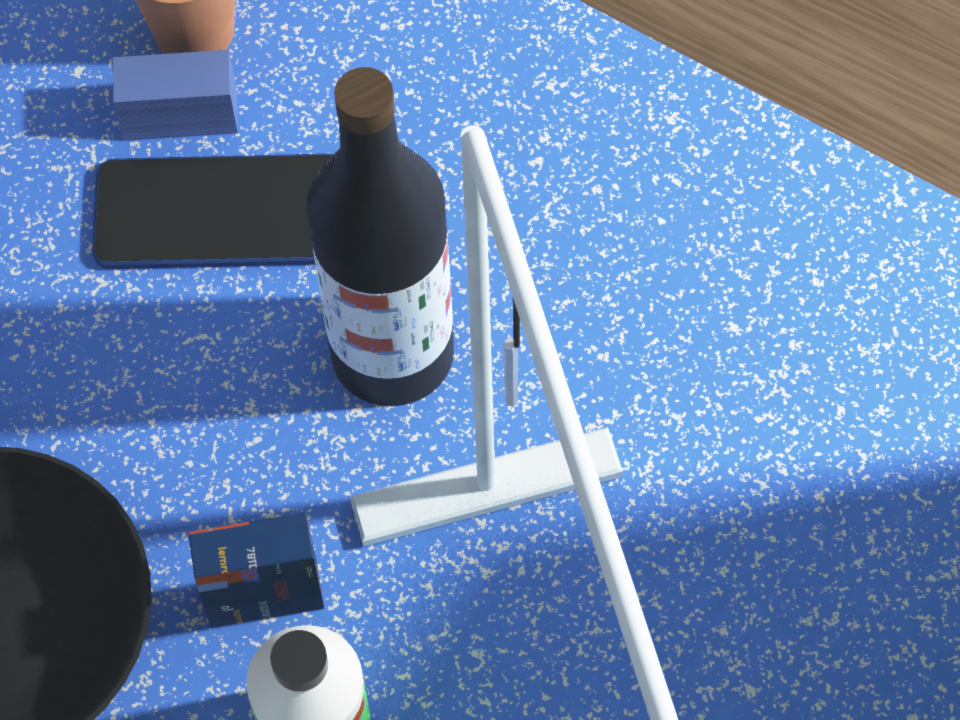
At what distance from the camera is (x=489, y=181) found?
1.135 m

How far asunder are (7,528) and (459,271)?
319mm

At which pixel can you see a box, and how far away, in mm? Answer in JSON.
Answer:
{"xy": [256, 570], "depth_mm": 1422}

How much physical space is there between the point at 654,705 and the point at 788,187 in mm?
645

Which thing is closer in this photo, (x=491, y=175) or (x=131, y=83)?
(x=491, y=175)

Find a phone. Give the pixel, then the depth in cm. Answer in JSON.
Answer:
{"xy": [204, 211], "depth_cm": 160.2}

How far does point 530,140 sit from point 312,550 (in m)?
0.346

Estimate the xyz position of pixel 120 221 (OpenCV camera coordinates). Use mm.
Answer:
(-225, -87, 1600)

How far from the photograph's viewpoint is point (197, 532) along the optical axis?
1.427 m

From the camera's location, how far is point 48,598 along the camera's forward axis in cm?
149.7

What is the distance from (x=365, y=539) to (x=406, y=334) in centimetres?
12.8

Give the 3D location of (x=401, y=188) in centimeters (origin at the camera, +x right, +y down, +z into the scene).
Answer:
(-4.2, -9.1, 135.8)

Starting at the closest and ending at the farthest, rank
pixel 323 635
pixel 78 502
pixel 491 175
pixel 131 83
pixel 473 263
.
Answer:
1. pixel 491 175
2. pixel 473 263
3. pixel 323 635
4. pixel 78 502
5. pixel 131 83

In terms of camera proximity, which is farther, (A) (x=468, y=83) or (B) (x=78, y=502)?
(A) (x=468, y=83)

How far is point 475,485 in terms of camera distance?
1.515 m

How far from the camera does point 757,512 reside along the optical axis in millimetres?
1517

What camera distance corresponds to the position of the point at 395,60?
5.438 feet

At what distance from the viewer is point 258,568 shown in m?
1.420

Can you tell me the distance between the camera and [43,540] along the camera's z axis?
1.507m
